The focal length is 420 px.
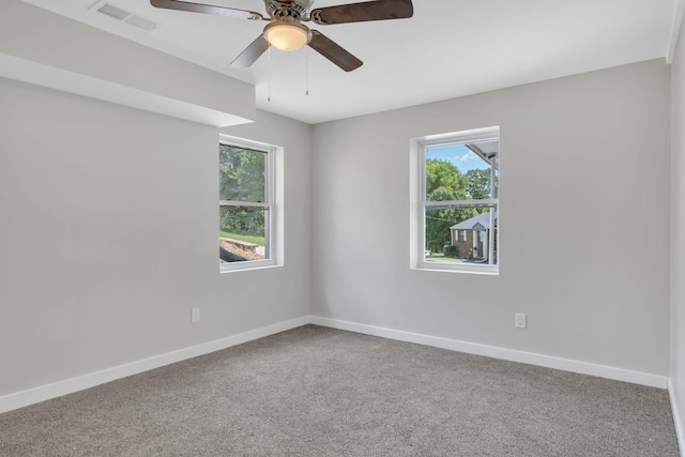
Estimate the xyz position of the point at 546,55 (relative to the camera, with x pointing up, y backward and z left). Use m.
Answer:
(1.21, -2.93, -1.42)

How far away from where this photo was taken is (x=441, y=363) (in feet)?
11.6

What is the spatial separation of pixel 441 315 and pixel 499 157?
5.08 ft

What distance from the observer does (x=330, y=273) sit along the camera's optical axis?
486cm

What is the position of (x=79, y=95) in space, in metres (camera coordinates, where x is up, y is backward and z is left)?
(0.93, -2.96, 1.85)

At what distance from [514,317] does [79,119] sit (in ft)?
12.2

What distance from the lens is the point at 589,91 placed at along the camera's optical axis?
3.24 metres

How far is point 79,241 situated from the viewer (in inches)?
117

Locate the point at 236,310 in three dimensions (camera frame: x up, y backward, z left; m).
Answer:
(-0.81, -4.12, 1.04)

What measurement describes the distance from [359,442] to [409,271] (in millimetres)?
2179

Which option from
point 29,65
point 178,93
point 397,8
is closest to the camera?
point 397,8

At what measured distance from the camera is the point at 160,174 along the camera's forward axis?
11.4 feet

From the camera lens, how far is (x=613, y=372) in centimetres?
314

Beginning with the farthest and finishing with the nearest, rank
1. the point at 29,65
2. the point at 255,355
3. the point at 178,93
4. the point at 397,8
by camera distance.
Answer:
1. the point at 255,355
2. the point at 178,93
3. the point at 29,65
4. the point at 397,8

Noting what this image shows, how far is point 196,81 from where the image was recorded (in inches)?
124

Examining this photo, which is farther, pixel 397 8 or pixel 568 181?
pixel 568 181

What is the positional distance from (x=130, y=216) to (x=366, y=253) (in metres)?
2.33

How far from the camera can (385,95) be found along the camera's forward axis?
3846 millimetres

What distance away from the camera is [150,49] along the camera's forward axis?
2.87 metres

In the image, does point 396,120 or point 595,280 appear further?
point 396,120

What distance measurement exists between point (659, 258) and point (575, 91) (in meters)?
1.39

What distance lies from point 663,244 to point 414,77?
218 cm

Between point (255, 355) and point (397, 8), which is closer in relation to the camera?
point (397, 8)
